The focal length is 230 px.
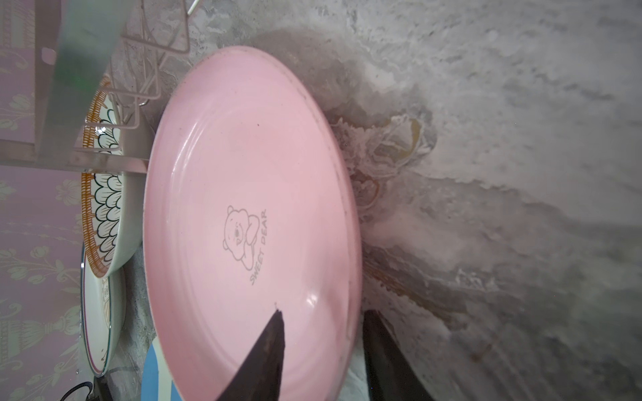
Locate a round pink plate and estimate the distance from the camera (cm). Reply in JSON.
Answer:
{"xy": [243, 208], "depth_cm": 14.6}

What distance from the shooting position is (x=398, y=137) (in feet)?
0.308

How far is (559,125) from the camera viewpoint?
0.217 feet

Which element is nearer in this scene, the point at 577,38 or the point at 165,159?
the point at 577,38

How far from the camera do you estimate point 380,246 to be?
0.098 meters

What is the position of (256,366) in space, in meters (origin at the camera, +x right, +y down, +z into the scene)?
(-0.019, 0.047, 0.066)

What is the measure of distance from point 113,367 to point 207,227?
37.2 centimetres

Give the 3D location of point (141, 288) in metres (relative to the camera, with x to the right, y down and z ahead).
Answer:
(-0.224, 0.107, 0.278)

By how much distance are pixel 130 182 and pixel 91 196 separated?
19.5 cm

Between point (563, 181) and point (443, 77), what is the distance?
0.049m

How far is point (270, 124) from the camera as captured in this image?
125mm

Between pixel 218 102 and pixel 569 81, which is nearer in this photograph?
pixel 569 81

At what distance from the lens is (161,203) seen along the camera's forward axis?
18.7 cm

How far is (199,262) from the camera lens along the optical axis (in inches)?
7.00

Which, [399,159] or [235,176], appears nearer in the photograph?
[399,159]

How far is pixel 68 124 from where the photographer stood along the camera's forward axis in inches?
4.28

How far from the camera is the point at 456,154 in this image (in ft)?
0.268

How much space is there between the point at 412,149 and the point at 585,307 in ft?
0.217
